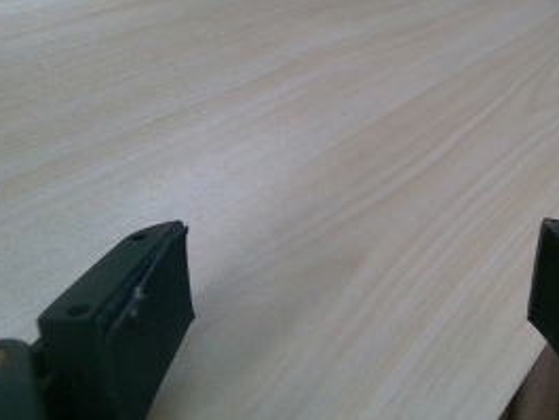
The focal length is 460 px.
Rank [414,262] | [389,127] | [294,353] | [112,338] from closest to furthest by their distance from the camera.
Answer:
[112,338], [294,353], [414,262], [389,127]

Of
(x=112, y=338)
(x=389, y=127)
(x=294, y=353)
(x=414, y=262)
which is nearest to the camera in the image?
(x=112, y=338)

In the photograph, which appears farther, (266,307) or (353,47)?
(353,47)

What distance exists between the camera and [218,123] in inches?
6.33

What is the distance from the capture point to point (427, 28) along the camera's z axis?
0.737 feet

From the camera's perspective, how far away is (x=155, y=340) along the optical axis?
8.2 cm

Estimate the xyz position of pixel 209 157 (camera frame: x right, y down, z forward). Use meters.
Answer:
(-0.023, -0.017, 0.154)

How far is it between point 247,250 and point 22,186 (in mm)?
65

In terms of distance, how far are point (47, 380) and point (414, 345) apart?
11.5cm

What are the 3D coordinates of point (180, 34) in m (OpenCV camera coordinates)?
(-0.036, -0.064, 0.172)

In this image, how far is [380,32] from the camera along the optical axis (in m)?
0.211

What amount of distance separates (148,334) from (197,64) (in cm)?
11.6

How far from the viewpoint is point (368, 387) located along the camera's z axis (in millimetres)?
138

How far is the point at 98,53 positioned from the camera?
0.157 meters

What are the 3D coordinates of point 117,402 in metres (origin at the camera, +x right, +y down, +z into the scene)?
(-0.024, 0.028, 0.068)

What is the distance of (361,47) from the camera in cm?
20.3

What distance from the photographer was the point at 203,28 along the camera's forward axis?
177mm

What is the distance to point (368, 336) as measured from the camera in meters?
0.145

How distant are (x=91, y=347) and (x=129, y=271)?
0.050 ft

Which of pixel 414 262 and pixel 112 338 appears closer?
pixel 112 338

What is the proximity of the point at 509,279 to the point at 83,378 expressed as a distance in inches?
6.27

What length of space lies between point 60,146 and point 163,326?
79 mm
